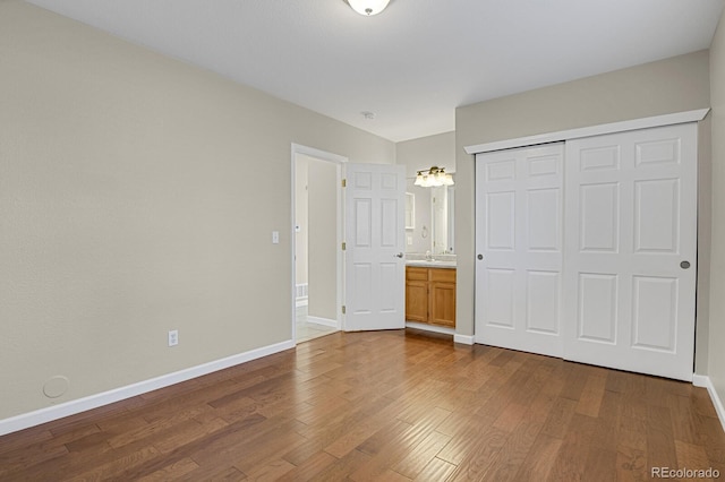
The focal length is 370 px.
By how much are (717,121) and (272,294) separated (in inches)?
151

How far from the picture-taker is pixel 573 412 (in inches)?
95.9

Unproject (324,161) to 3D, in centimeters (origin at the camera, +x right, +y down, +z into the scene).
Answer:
(-48, -101, 465)

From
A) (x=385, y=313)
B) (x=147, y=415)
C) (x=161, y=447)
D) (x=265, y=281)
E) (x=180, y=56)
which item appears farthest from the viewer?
(x=385, y=313)

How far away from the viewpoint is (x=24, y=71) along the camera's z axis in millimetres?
2238

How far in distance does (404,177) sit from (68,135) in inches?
133

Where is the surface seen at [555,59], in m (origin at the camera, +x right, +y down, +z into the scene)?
(1.55, -1.46, 2.96)

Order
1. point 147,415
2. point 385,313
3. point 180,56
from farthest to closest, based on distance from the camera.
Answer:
point 385,313, point 180,56, point 147,415

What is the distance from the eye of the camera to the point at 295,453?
6.49 feet

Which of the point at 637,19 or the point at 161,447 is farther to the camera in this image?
the point at 637,19

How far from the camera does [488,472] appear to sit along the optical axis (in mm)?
1817

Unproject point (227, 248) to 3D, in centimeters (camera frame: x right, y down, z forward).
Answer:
(-122, 7, 332)

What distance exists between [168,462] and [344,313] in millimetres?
2789

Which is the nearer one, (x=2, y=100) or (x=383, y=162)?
(x=2, y=100)

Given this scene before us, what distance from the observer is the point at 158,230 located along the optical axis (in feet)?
9.34

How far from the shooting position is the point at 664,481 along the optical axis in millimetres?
1748

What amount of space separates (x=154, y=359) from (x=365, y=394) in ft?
5.37

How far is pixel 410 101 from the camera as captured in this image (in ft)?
12.6

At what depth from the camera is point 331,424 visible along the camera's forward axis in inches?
89.7

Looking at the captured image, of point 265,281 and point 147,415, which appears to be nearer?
point 147,415

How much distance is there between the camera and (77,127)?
2443mm

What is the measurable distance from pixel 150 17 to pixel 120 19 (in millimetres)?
206

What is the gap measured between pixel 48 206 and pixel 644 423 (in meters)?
3.96
